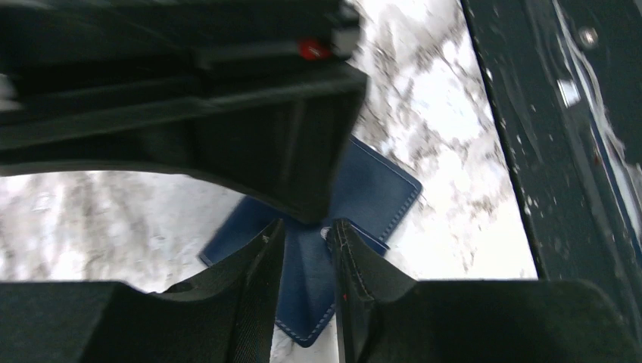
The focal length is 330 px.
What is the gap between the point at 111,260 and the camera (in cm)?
18.1

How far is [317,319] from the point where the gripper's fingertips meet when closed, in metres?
0.05

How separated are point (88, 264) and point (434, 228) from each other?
0.20 metres

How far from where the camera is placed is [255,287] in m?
0.09

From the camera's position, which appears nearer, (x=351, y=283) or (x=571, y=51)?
(x=351, y=283)

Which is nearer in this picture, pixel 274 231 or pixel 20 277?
pixel 274 231

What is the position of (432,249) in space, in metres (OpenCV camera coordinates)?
(0.064, 0.038, 0.192)

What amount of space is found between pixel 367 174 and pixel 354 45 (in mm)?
96

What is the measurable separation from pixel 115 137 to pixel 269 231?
6.1cm

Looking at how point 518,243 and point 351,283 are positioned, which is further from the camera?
point 518,243

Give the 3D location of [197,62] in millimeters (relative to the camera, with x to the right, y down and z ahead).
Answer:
(-31, -30, 80)

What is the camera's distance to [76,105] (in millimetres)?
71

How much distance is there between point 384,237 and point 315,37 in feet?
0.38

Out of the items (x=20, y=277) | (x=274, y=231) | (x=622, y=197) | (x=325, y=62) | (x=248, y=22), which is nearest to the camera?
(x=248, y=22)

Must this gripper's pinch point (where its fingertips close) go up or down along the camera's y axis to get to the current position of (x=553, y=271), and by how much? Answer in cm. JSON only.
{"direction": "down", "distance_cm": 3.3}

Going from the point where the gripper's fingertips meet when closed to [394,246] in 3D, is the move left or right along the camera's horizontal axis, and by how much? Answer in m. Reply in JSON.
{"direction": "right", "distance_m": 0.048}

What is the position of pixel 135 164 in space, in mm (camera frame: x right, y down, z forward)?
(-51, -6, 88)

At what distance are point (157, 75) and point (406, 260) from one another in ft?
0.52

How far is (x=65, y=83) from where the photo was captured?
0.228 feet

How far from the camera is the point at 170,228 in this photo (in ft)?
0.61

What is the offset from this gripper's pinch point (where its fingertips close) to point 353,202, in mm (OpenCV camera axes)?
(23, -10, 28)

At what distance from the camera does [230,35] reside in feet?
0.25

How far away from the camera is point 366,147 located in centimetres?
20.0

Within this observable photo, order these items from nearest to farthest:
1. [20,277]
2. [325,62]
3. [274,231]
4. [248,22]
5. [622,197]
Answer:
[248,22], [325,62], [274,231], [20,277], [622,197]

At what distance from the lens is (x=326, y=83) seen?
99 mm

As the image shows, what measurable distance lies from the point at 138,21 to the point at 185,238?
14.1cm

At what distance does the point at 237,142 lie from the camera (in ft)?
0.36
